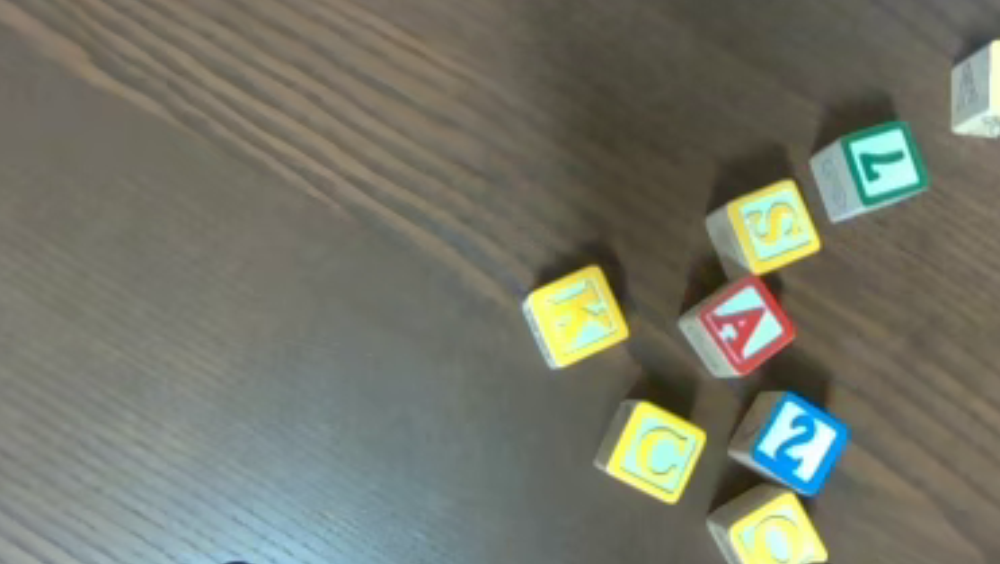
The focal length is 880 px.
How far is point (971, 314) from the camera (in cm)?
37.3
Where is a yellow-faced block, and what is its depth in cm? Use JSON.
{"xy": [761, 228], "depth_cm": 33.8}
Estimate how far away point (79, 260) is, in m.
0.35
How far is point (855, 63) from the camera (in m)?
0.38
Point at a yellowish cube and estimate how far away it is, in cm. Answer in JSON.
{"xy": [575, 317], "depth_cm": 32.9}
